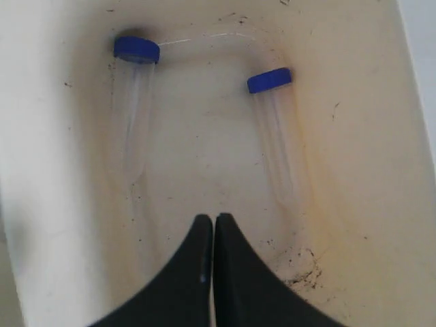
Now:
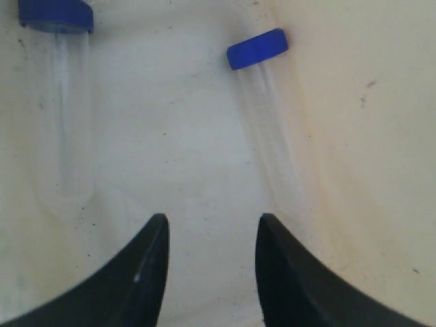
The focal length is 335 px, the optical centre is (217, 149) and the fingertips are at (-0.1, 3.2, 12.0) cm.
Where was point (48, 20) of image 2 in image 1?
[131, 54]
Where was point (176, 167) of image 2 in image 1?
[202, 162]
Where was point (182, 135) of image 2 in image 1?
[209, 139]
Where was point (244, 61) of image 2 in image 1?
[259, 88]
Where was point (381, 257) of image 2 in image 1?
[346, 233]
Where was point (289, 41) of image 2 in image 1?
[293, 77]
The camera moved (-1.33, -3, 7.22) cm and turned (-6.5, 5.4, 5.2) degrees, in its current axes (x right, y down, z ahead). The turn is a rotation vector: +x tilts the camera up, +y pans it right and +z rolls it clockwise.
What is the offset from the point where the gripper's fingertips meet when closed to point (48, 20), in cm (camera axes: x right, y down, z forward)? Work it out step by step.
In image 1: (131, 54)
Lens distortion: small
Without the rotation = (131, 54) rotated by (6.5, -5.4, -5.2) degrees = (81, 18)
Disparity in x = 81 - 48 = 33 px
Pixels from centre = 81 - 217 = -136 px
Depth = (focal length * move right - pixels from centre * move ahead) / disparity = (335 * (-1.33) - (-136) * 7.22) / 33 = (-445.55 - (-981.92)) / 33 = 536.37 / 33 = 16.3 cm
Right of the camera ≈ -8.0 cm
Down from the camera ≈ -6.1 cm
From the fingertips = (right, down, depth) - fingertips = (-8.0, -6.1, 16.3) - (-0.1, 3.2, 12.0) = (-7.9, -9.3, 4.3) cm
If I closed now, would that point be between the fingertips? no
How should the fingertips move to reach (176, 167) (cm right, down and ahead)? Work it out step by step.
In image 1: (202, 162)
Lens distortion: small
Without the rotation = (202, 162) rotated by (6.5, -5.4, -5.2) degrees = (170, 127)
Disparity in y = 127 - 167 = -40 px
Pixels from centre = 127 - 149 = -22 px
Depth = (focal length * move down - pixels from centre * move ahead) / disparity = (335 * (-3) - (-22) * 7.22) / (-40) = (-1005 - (-158.84)) / (-40) = -846.16 / (-40) = 21.2 cm
Right of the camera = (x - centre x) * depth / focal length = (176 - 217) * 21.2 / 335 = -2.6 cm
Down from the camera = (y - centre y) * depth / focal length = (167 - 149) * 21.2 / 335 = 1.1 cm
From the fingertips = (right, down, depth) - fingertips = (-2.6, 1.1, 21.2) - (-0.1, 3.2, 12.0) = (-2.5, -2.1, 9.2) cm
If I closed now, would that point be between the fingertips? no
